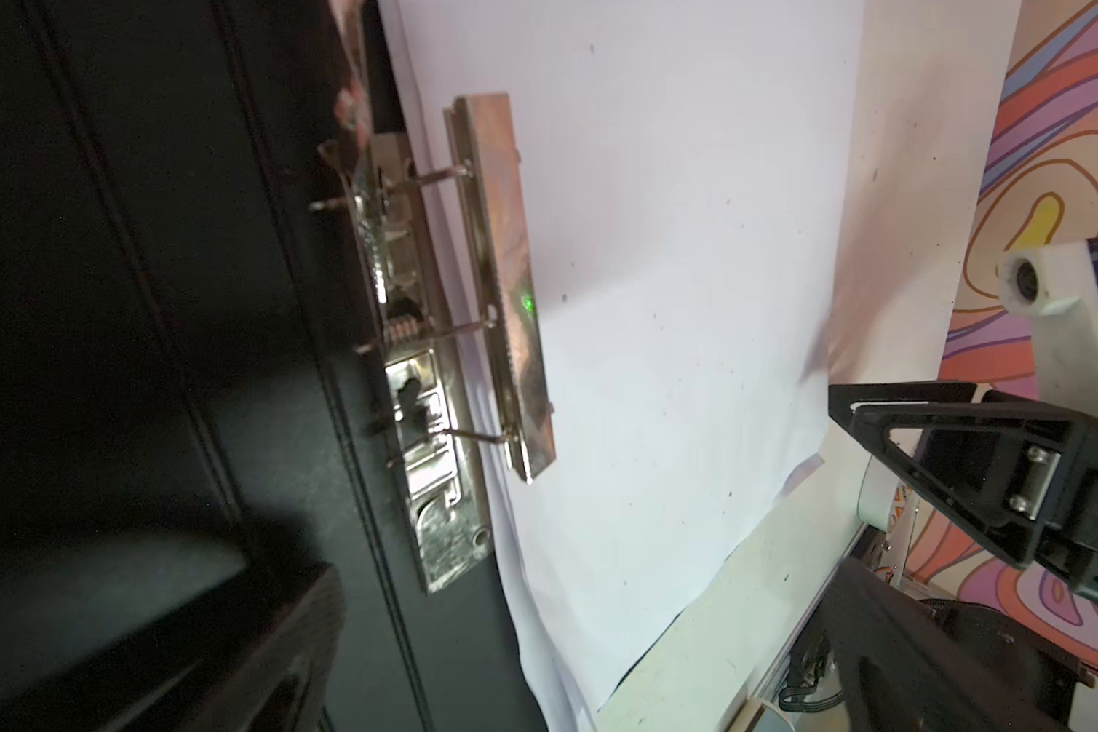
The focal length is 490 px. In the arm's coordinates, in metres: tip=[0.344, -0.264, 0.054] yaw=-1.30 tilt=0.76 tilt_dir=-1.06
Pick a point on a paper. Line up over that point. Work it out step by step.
Paper: pixel (657, 14)
Where the gripper would land: (467, 504)
Gap right in the picture ≈ 0.064 m
Gap up in the picture ≈ 0.110 m
Picture right, in the arm's axes = (cos(yaw), sin(yaw)) = (cos(-1.30), sin(-1.30)) = (0.267, -0.964)
Picture up, in the arm's axes = (-sin(yaw), cos(yaw)) = (0.964, 0.267)
Move = gap right · picture right + gap up · picture up = 0.064 · (0.267, -0.964) + 0.110 · (0.964, 0.267) = (0.123, -0.032) m
New position = tip + move = (0.344, -0.264) + (0.123, -0.032) = (0.467, -0.296) m
Length of the move = √(0.123² + (-0.032)²) = 0.127 m
Already lined up (within 0.02 m)? 0.127 ≥ 0.02, so no
